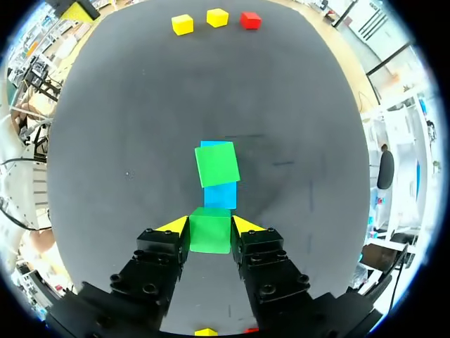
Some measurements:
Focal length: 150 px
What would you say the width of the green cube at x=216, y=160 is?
Around 1.1 inches.
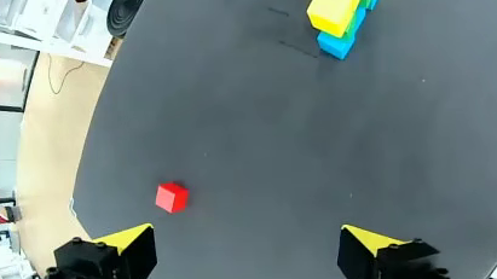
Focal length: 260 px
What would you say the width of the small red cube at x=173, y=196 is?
Around 1.6 inches.
